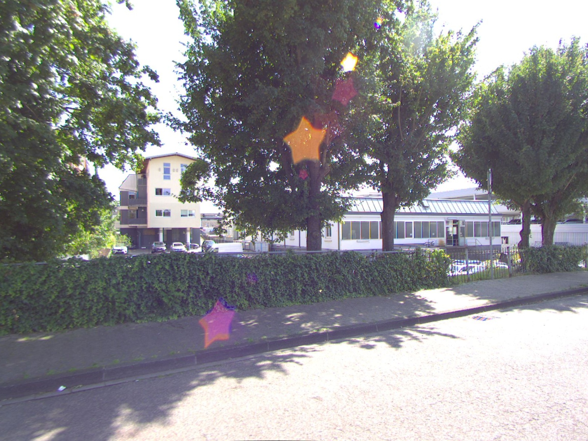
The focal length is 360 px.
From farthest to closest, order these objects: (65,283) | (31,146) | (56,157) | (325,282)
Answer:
1. (325,282)
2. (56,157)
3. (31,146)
4. (65,283)

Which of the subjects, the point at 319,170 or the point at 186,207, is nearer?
the point at 319,170

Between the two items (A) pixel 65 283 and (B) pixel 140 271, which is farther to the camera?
(B) pixel 140 271

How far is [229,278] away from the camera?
6769 mm

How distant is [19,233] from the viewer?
24.0 feet

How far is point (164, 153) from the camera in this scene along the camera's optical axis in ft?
190

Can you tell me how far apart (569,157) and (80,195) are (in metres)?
13.9

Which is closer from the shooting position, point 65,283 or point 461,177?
point 65,283

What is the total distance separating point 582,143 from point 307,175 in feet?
31.9

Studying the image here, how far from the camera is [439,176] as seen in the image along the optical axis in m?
11.3

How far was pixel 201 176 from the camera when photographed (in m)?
11.2

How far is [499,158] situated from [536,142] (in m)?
1.11

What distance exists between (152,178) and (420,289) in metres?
55.4

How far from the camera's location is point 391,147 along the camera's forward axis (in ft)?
31.7

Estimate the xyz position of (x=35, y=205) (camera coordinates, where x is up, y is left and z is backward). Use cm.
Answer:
(27, 498, -674)

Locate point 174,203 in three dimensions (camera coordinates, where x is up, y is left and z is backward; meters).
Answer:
(2.68, 19.65, -58.41)

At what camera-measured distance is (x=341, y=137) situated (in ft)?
28.1

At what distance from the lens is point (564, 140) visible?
11966mm

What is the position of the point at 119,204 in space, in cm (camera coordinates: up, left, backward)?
(281, 3244, -6569)

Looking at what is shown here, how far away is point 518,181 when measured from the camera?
12743 mm

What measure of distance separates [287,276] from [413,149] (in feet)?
18.5

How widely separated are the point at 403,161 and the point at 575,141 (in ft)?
20.4

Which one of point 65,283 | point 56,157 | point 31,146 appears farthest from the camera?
point 56,157
